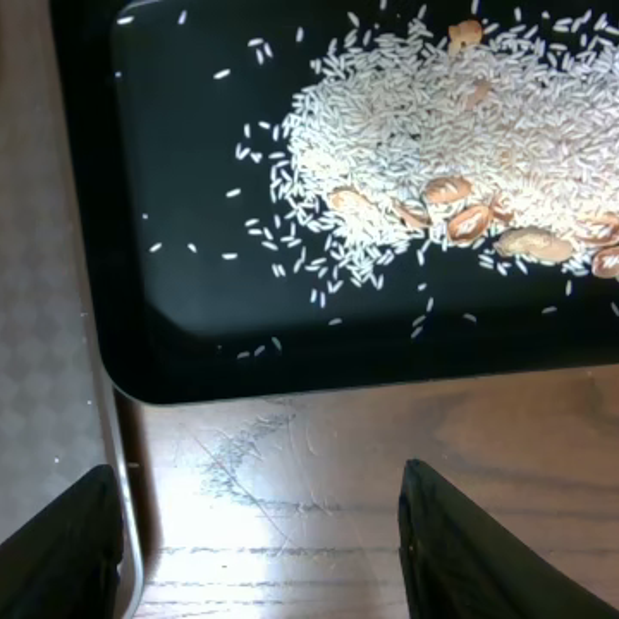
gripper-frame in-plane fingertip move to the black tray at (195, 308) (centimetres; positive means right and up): (-3, -4)
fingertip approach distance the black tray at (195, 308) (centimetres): 17
